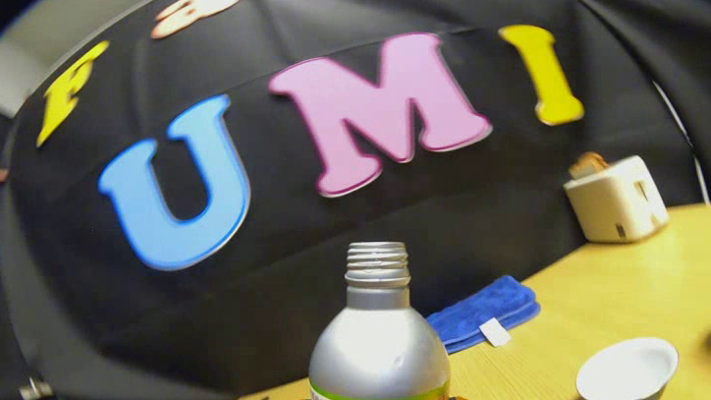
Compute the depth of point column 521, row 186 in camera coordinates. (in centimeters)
53.8 cm.
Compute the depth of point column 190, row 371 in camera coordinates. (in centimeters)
46.6 cm.
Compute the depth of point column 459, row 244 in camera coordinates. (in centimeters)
51.8 cm.
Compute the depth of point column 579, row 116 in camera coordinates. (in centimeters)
56.8 cm.
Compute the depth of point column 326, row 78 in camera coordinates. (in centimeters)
53.4 cm.
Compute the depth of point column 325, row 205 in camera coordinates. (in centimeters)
51.2 cm.
